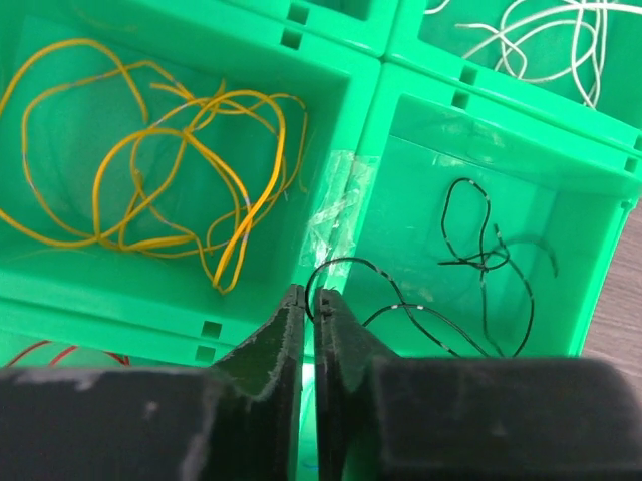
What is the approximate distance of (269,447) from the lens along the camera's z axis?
54 millimetres

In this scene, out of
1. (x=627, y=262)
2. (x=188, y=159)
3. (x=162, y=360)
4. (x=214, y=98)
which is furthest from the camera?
(x=627, y=262)

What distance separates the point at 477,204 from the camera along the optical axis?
264mm

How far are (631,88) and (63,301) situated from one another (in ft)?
0.995

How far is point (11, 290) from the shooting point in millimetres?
150

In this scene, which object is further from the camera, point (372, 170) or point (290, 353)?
point (372, 170)

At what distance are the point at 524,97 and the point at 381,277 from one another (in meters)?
0.123

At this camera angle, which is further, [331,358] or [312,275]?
[312,275]

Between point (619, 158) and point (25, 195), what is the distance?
10.86 inches

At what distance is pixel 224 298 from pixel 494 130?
13.6cm

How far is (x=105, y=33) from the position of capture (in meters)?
0.193

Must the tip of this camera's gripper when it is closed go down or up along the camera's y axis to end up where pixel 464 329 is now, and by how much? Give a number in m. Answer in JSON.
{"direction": "down", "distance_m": 0.037}

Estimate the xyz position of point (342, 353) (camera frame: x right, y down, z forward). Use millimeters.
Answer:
(4, 23, 87)

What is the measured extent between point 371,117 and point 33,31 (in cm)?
16.7

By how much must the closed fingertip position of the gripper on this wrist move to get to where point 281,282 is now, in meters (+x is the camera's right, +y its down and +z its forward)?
(-0.015, -0.001, 0.038)

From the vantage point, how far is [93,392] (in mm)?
32

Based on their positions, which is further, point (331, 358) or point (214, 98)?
point (214, 98)

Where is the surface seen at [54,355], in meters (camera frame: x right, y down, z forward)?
(-0.136, 0.059, 0.221)

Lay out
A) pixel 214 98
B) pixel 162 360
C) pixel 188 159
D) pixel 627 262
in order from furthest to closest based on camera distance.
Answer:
pixel 627 262, pixel 188 159, pixel 214 98, pixel 162 360

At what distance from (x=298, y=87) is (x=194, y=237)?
0.089m

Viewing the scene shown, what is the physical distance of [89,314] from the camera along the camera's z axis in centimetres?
15.7

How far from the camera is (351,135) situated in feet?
0.540

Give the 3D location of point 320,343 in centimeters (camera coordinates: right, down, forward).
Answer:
(0.0, 2.3, 9.5)

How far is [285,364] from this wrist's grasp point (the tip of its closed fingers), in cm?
6.9

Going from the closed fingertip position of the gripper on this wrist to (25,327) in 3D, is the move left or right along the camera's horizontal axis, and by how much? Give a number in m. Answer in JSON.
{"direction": "left", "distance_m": 0.102}

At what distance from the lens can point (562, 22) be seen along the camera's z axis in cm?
24.9

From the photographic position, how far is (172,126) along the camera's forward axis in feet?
0.709
